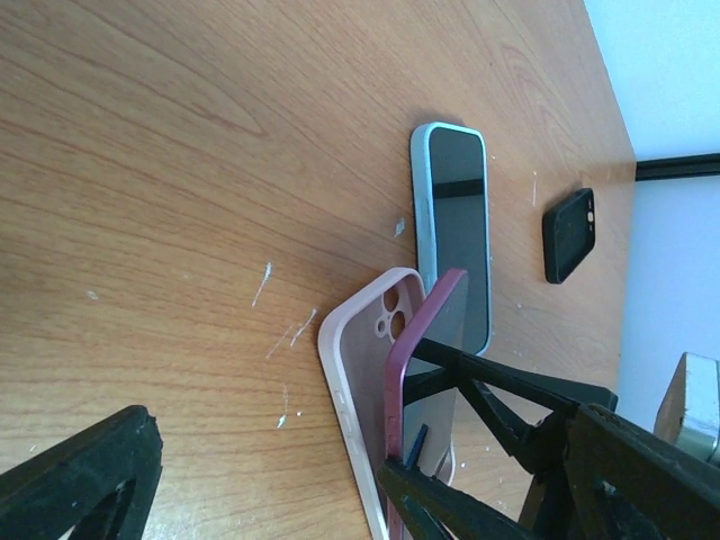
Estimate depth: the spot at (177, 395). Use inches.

The depth is 6 in.

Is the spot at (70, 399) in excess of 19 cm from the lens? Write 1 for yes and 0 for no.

0

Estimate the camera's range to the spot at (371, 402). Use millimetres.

Roughly 218 mm from the viewpoint.

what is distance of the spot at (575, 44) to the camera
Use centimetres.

Roughly 49 cm.

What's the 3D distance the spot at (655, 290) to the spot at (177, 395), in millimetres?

roughly 866 mm

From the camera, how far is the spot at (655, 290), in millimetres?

Roughly 779 mm.

